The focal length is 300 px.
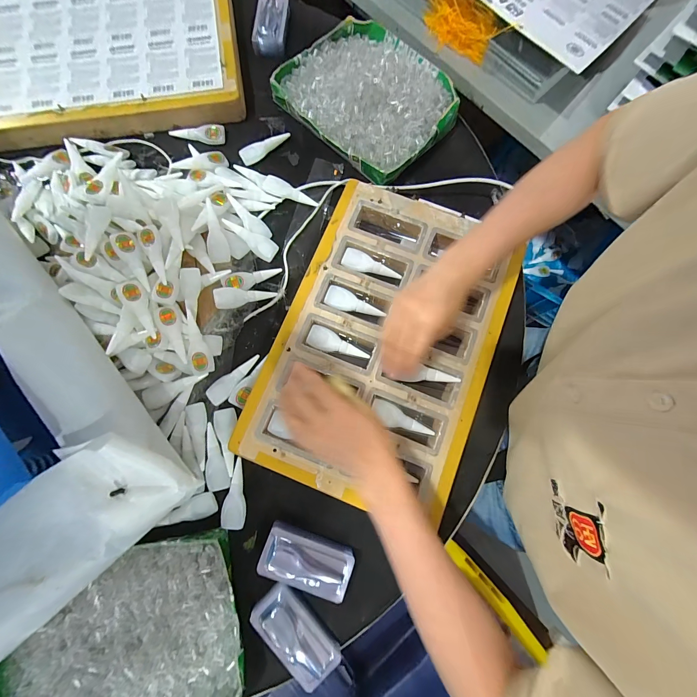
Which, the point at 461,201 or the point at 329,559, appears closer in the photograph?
the point at 329,559

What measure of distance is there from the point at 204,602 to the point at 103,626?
11.8 centimetres

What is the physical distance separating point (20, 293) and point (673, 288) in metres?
0.648

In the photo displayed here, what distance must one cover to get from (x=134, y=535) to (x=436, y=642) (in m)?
0.324

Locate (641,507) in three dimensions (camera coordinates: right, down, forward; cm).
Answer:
(16.3, 8.9, 16.6)

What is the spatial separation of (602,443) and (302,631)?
1.273ft

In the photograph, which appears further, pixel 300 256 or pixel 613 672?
pixel 300 256

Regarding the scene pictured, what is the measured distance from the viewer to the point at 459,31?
0.536 meters

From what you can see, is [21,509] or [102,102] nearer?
[21,509]

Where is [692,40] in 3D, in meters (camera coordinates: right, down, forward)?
(0.474, -0.424, 0.411)

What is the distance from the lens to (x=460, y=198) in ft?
1.629

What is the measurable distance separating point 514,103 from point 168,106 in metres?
0.589

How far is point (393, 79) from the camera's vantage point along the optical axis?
1.658 ft

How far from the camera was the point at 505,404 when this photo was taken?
1.438 feet

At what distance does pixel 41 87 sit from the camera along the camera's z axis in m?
0.480

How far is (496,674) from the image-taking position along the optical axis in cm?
23.2

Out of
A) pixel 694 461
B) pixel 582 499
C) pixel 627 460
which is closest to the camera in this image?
pixel 694 461

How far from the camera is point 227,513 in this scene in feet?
1.286

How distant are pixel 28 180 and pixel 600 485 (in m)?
0.794

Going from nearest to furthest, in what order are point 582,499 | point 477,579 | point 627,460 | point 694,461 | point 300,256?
point 694,461 < point 627,460 < point 582,499 < point 300,256 < point 477,579

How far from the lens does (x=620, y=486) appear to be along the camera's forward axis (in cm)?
17.8

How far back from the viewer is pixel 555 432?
0.242 m

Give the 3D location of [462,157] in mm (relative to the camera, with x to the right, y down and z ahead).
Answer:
(208, -348, 545)
